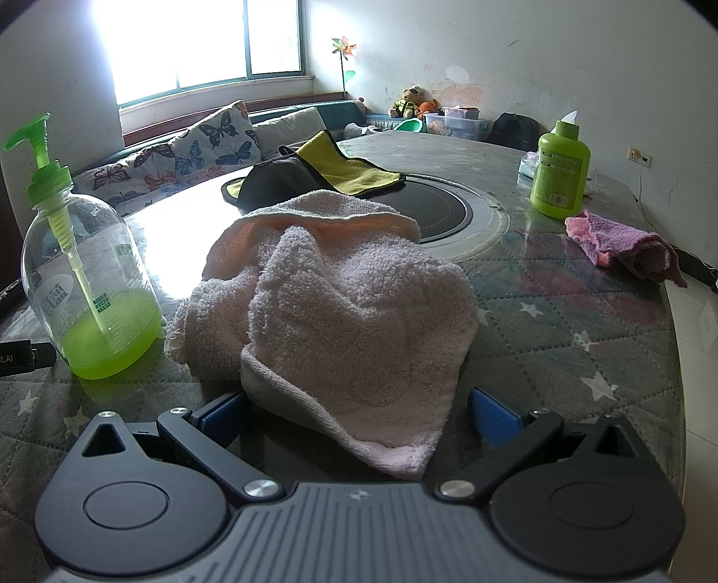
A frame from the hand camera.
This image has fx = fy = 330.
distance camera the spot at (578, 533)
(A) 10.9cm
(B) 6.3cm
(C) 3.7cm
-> C
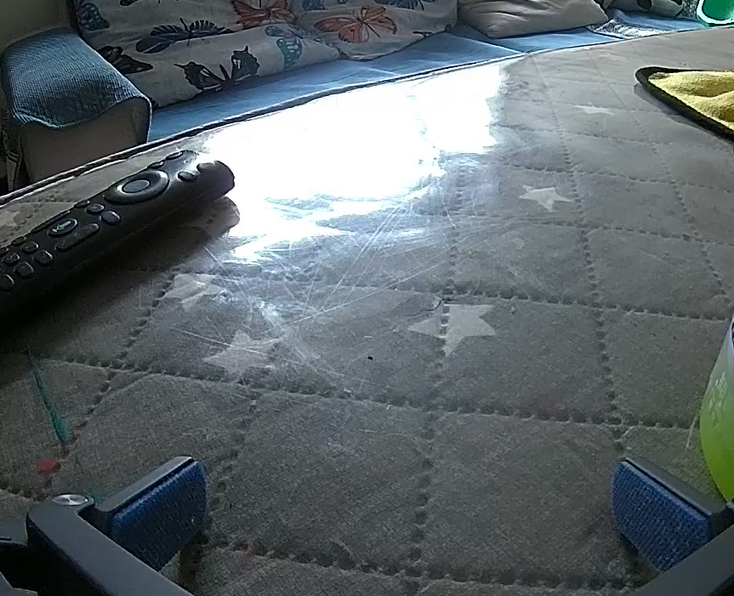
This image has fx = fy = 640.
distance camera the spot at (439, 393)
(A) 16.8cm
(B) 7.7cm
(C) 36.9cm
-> A
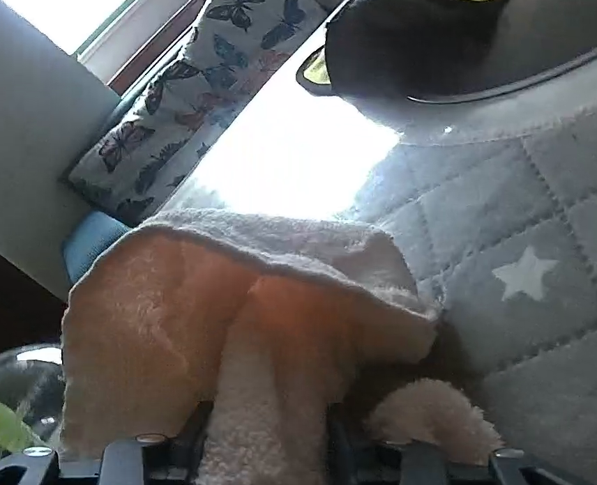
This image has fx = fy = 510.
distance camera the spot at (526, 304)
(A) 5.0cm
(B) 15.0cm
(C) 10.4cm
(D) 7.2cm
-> B
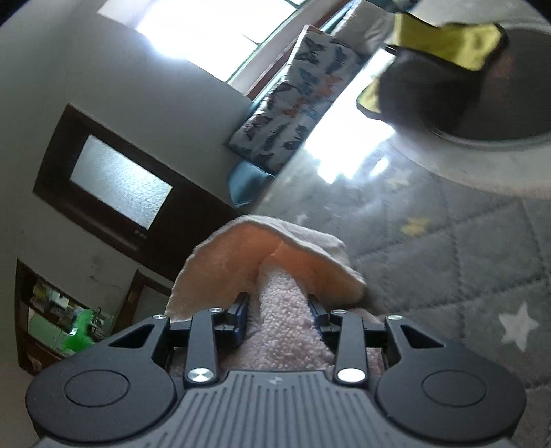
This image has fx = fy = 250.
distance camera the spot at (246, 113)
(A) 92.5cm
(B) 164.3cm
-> B
